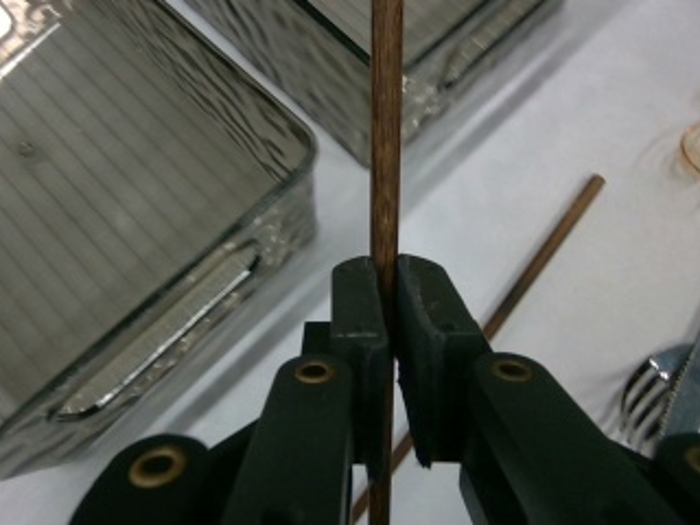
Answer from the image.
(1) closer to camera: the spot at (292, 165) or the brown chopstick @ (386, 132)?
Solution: the brown chopstick @ (386, 132)
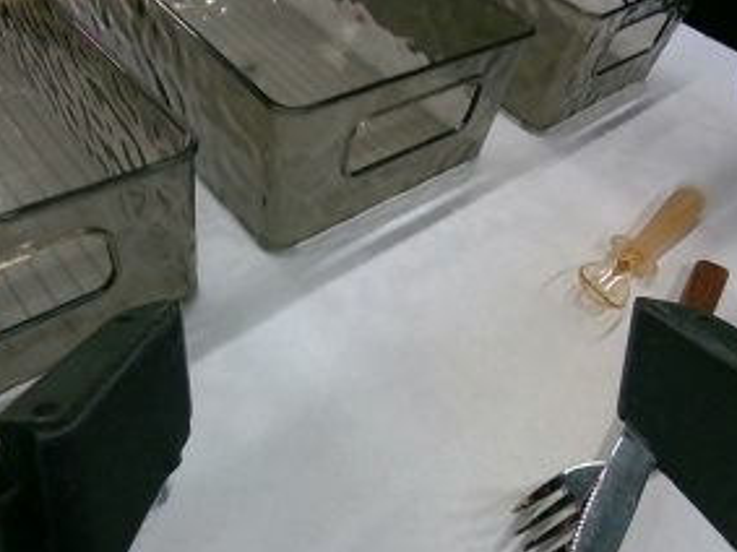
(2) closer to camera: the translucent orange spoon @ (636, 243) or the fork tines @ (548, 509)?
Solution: the fork tines
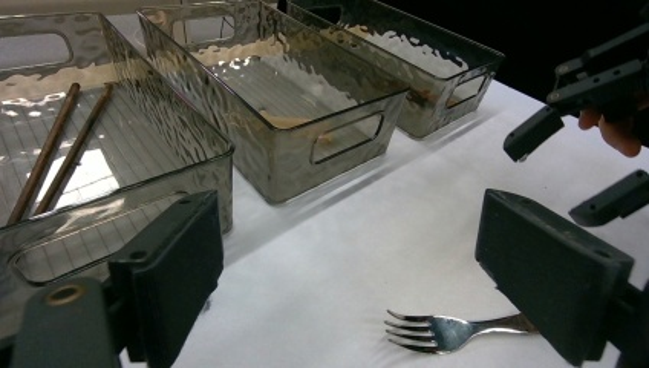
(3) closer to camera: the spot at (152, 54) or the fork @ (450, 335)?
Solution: the fork @ (450, 335)
